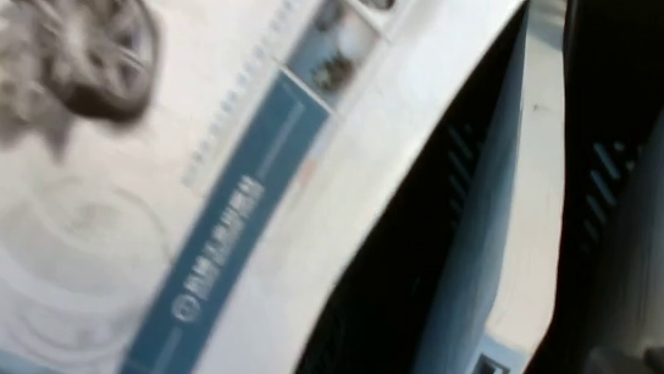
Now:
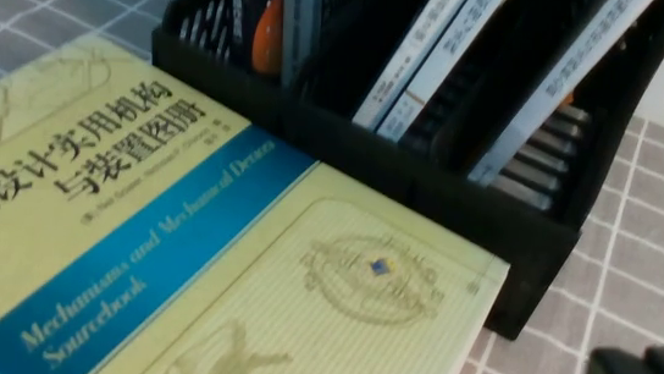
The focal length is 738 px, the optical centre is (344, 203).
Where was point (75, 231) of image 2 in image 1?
out of view
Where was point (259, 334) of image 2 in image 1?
out of view
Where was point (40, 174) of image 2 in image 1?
out of view
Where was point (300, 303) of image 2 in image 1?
out of view
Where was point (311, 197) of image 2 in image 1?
out of view
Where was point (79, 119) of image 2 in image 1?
out of view
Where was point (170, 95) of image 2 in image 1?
out of view
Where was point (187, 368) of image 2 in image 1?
out of view
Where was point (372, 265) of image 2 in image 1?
out of view
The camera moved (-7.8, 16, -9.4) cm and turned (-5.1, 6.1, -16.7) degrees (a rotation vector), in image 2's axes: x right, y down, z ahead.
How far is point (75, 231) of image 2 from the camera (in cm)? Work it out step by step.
In image 1: out of view, so can't triangulate
Depth by eye ≈ 32.6 cm
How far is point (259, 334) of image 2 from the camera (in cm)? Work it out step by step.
In image 1: out of view, so can't triangulate
Depth by eye ≈ 30.7 cm
